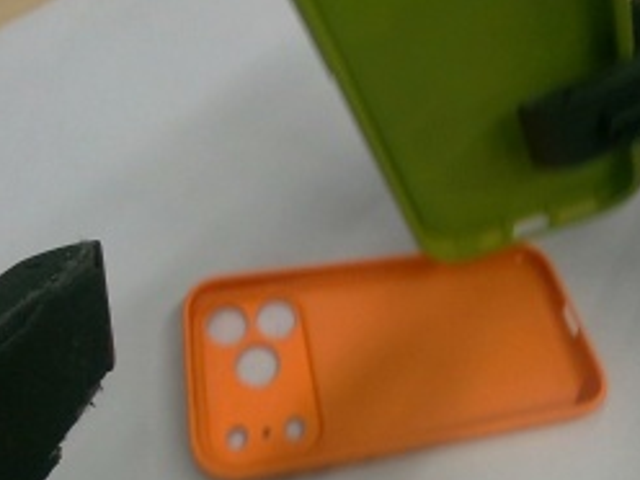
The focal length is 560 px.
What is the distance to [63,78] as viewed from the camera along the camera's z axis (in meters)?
0.29

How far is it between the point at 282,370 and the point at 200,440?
0.04m

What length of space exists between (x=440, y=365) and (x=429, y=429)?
2.5 centimetres

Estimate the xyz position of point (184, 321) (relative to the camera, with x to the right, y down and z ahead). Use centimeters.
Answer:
(-4.9, 2.9, 20.5)

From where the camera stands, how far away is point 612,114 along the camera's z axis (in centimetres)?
14.3

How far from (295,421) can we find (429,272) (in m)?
0.08

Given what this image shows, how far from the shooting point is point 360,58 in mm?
145

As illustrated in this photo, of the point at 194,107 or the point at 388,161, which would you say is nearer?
the point at 388,161

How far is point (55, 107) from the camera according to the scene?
0.933 ft

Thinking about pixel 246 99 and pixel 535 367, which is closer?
pixel 535 367

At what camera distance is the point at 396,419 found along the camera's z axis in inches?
7.97

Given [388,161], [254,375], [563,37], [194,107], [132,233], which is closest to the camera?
[563,37]

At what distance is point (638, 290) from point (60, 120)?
0.28 metres

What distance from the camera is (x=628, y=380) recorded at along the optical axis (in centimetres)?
21.9

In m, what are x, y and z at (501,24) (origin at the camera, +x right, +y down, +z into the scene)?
(0.047, -0.055, 0.141)

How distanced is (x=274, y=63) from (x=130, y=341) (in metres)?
0.17

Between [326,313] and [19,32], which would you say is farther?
[19,32]

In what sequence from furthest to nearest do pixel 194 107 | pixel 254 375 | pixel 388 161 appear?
pixel 194 107 → pixel 254 375 → pixel 388 161

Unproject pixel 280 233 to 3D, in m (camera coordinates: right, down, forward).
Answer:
(-0.018, -0.003, 0.249)

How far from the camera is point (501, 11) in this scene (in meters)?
0.14

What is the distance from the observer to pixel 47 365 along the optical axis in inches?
2.81

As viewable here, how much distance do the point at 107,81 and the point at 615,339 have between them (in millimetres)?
274

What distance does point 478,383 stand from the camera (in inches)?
8.36
